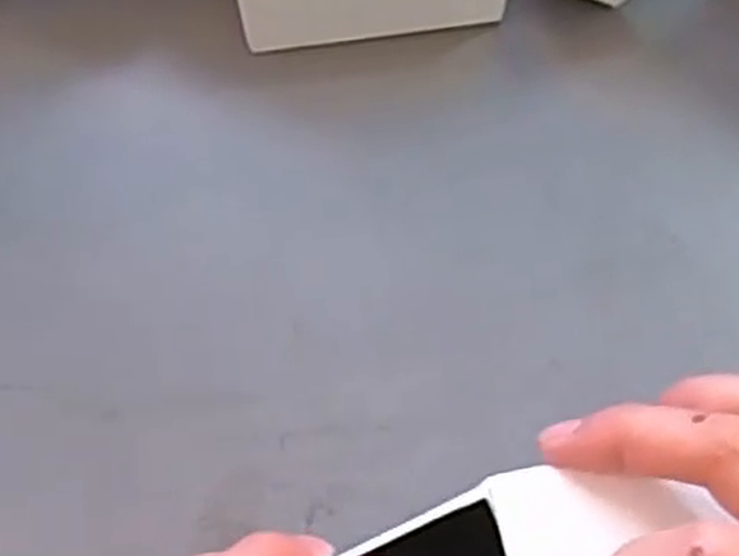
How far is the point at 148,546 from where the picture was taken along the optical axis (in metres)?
0.287

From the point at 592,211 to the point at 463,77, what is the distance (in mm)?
66

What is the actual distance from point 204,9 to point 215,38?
0.043ft

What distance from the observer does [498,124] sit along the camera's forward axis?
13.52 inches

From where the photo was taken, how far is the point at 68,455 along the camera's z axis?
29.4 cm

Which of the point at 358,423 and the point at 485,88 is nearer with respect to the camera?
the point at 358,423

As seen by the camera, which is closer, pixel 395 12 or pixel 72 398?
pixel 72 398

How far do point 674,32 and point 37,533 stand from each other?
27.1 cm

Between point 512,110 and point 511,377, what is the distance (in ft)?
0.310

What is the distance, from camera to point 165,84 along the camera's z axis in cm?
35.6

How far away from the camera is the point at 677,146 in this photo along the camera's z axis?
0.341 metres

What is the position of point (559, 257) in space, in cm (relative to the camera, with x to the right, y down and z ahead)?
(6.2, -0.6, 32.6)

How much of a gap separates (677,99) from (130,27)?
0.195 meters

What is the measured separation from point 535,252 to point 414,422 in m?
0.069

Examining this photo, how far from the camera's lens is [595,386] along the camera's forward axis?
31.0 centimetres

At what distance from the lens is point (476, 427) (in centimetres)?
30.7

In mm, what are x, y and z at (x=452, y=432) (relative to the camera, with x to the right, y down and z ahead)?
(26, 48, 307)

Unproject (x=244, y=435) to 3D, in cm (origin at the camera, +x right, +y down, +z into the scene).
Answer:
(-3.9, 4.9, 30.4)

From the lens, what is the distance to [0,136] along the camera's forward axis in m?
0.344

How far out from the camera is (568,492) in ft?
0.836

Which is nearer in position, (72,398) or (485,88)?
(72,398)
